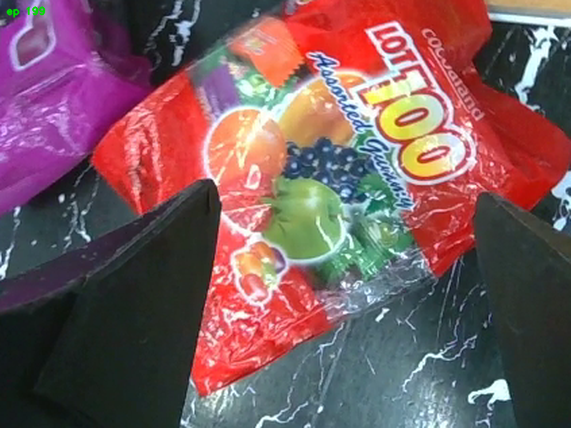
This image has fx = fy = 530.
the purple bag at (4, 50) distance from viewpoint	25.5 centimetres.
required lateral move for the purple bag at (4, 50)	Left.
